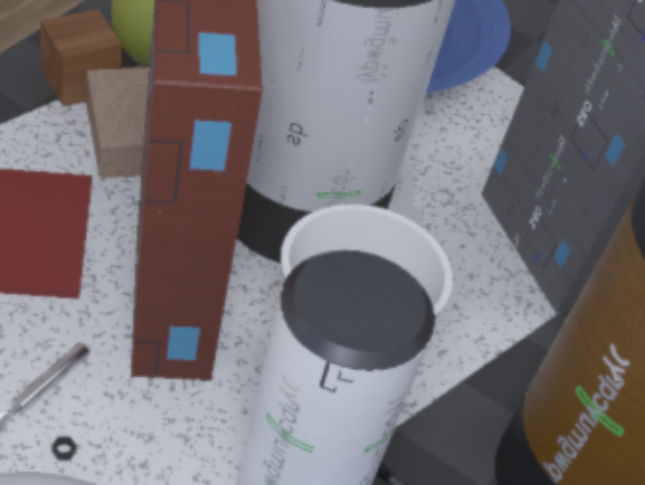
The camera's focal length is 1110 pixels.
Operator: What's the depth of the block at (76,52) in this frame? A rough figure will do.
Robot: Roughly 24 inches.
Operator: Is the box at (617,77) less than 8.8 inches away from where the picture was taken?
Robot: no
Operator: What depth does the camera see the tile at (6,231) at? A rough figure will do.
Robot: 21 inches from the camera.
